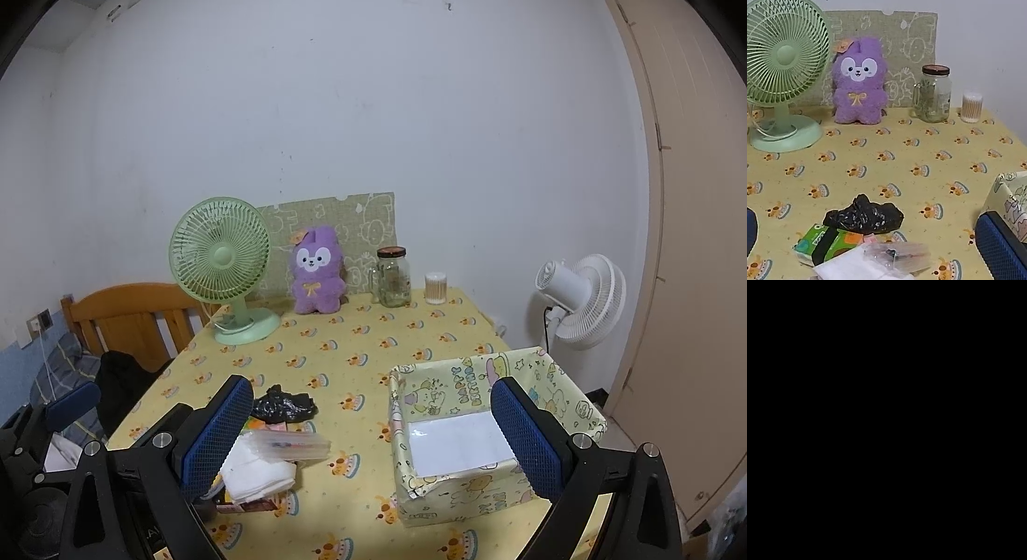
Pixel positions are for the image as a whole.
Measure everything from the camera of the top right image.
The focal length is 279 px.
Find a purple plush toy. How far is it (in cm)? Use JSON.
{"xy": [859, 86], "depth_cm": 66.6}
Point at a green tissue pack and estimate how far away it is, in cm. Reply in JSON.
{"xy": [823, 243], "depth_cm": 30.8}
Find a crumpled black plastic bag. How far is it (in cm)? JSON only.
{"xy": [864, 213], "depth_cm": 35.0}
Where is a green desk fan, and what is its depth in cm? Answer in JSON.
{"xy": [776, 68], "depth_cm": 45.5}
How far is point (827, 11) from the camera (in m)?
0.682
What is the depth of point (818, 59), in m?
0.517
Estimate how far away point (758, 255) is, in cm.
31.6
